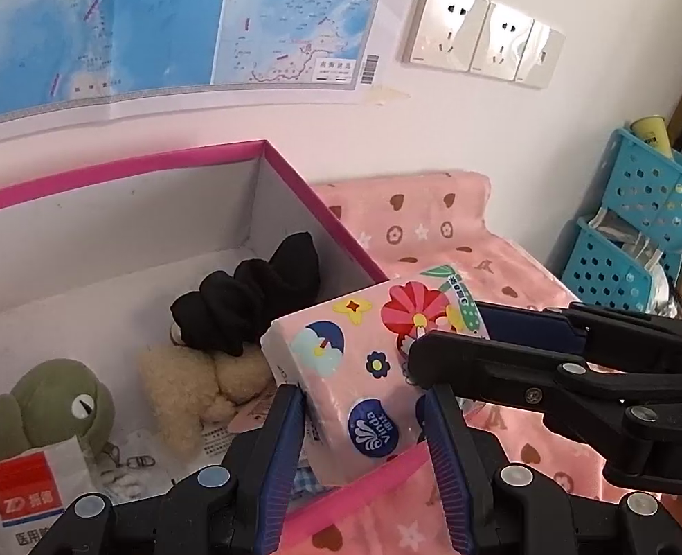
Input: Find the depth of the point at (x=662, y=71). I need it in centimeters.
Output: around 62.5 centimetres
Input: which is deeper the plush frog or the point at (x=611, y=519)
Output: the plush frog
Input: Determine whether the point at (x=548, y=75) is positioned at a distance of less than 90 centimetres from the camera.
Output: yes
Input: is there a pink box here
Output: yes
